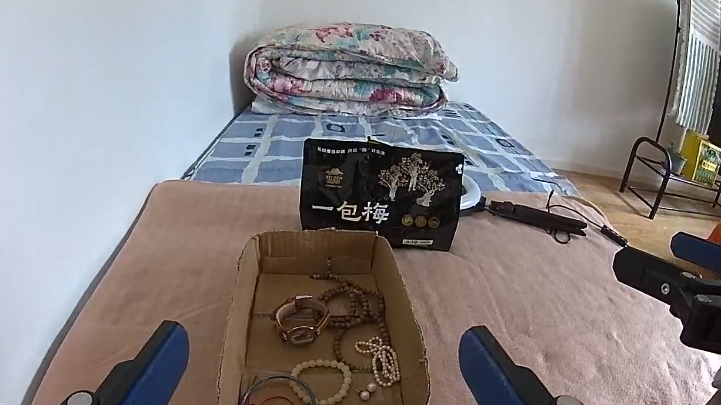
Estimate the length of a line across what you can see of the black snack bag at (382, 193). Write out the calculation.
Real size ≈ 23.5 cm
Opposite edges: (301, 183), (459, 204)
Apparent size = √((459 - 301)² + (204 - 183)²) = 159 px
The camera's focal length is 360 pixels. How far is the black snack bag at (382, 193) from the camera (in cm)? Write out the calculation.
Depth = focal length × real size / apparent size = 360 × 23.5 / 159 = 53.2 cm
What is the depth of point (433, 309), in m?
0.430
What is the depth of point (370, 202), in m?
0.524
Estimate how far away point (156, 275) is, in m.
0.463
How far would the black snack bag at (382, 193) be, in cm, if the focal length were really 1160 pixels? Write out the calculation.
Depth = focal length × real size / apparent size = 1160 × 23.5 / 159 = 171.4 cm
